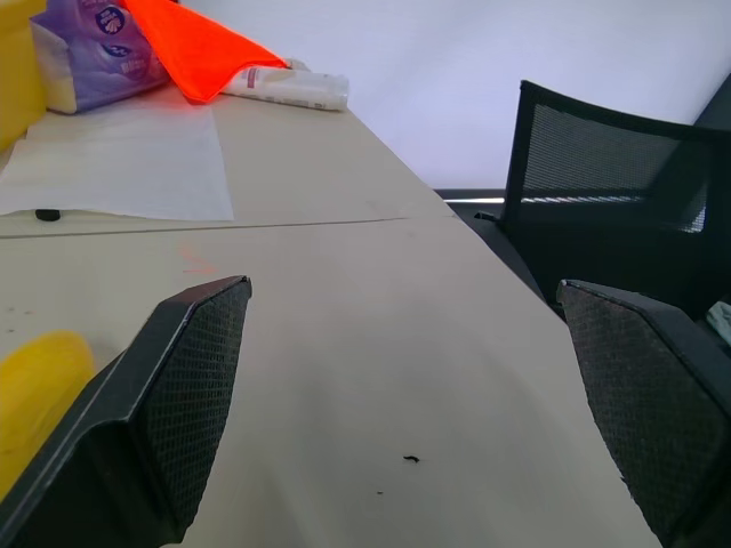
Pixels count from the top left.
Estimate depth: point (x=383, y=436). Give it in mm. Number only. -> 160
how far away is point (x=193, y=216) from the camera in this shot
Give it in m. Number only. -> 0.28
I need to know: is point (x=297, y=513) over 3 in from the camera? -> Yes.
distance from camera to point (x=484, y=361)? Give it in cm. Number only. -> 21
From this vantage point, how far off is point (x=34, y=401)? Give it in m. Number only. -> 0.14
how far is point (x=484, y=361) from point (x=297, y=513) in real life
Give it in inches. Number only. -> 4
